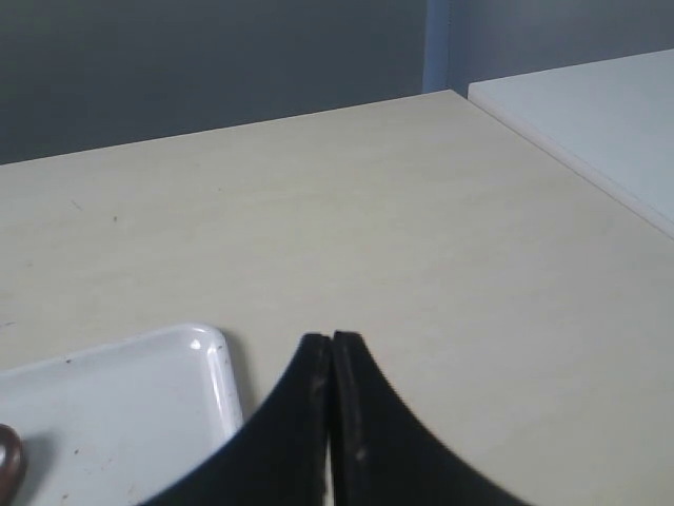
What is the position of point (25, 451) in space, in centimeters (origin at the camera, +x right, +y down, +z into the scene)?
(-17.8, 12.6, 30.0)

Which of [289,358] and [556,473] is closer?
[556,473]

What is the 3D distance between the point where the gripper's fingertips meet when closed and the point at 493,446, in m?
0.208

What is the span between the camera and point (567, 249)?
0.421m

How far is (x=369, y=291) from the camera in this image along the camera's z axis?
0.395 metres

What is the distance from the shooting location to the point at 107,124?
2.510ft

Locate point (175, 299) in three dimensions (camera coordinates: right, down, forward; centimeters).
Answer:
(-12.3, 5.3, 40.1)

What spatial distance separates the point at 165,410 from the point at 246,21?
2.035 ft

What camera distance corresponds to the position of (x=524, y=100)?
0.641 m

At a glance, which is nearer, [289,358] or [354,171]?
[289,358]

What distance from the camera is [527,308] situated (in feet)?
1.216

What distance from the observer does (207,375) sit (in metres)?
0.336

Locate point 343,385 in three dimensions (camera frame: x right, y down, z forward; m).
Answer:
(0.001, 0.027, 0.091)

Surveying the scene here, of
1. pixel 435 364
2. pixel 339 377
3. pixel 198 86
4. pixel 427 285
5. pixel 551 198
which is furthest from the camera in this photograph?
pixel 198 86

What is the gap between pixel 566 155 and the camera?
1.754 ft

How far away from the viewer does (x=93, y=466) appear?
28.9 centimetres

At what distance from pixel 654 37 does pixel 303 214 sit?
71.3cm

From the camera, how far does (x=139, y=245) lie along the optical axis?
0.464m

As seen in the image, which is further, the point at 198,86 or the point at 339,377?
the point at 198,86

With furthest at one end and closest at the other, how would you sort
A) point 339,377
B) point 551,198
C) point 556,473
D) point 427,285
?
point 551,198 → point 427,285 → point 556,473 → point 339,377

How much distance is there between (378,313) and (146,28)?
56.9cm

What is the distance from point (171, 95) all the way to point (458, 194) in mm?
491

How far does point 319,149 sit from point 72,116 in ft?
1.280

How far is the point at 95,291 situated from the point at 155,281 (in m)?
0.046

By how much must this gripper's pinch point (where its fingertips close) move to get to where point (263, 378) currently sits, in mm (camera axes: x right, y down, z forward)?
(-45, 63, 213)

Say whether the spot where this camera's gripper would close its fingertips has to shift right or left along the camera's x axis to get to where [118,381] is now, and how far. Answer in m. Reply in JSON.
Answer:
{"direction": "left", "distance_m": 0.139}

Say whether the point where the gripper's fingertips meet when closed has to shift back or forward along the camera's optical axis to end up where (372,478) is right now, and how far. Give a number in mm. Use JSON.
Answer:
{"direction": "back", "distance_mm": 56}
